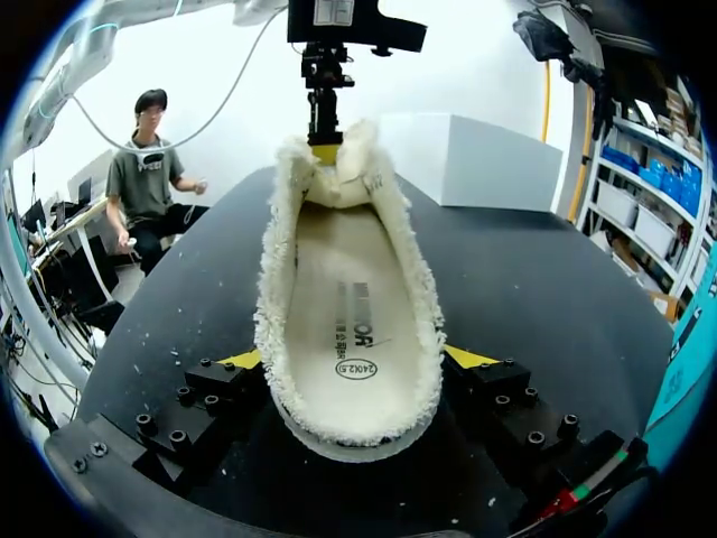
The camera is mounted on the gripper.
1. Say the depth of the spot at (562, 248). No need to be exact. Answer in a sentence.
The estimated depth of the spot at (562, 248) from the camera is 0.25m.
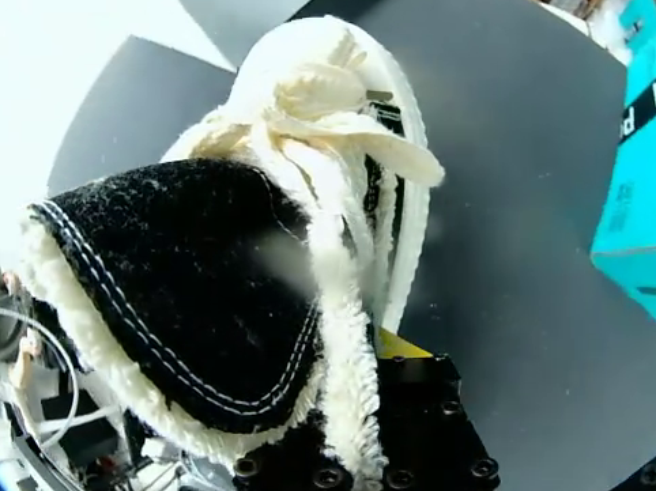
2. Say the depth of the spot at (207, 31). No need to be exact. Answer in a sentence.
The estimated depth of the spot at (207, 31) from the camera is 0.19m.
